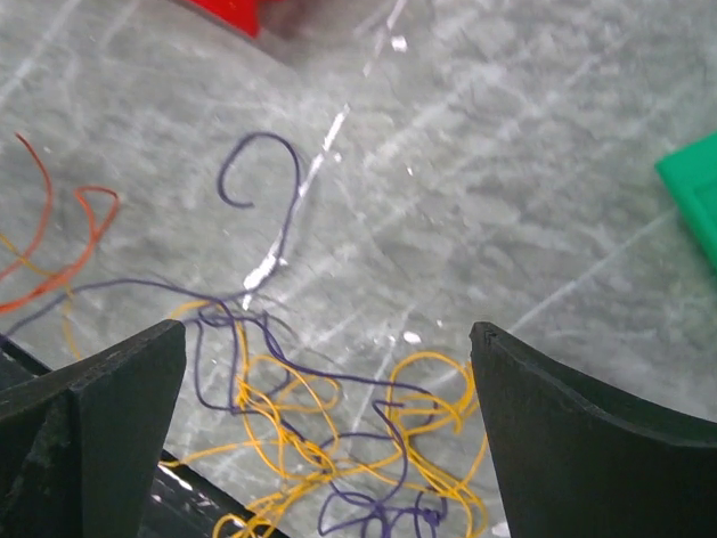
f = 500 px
How much extra depth does the point at (197, 202) have over the point at (556, 104) in mm?
39 mm
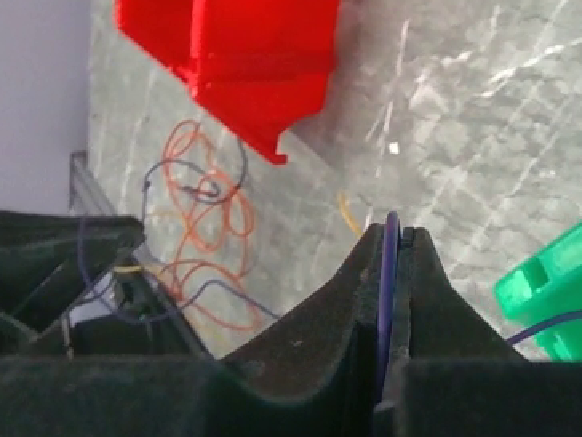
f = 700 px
How much extra depth does the point at (61, 136) have over the point at (302, 68) in mm?
492 mm
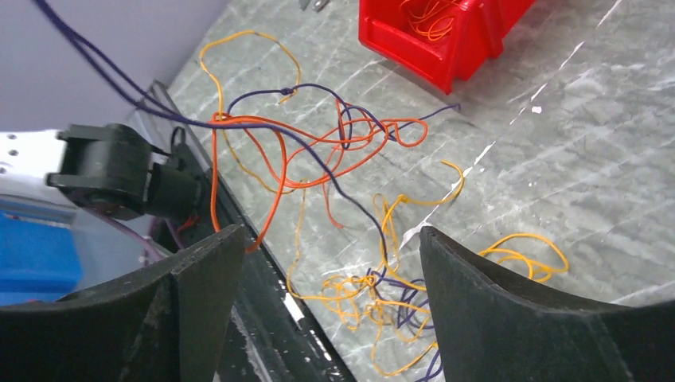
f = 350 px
How much extra depth does the point at (85, 78) have over the point at (109, 147) in mm?
211 mm
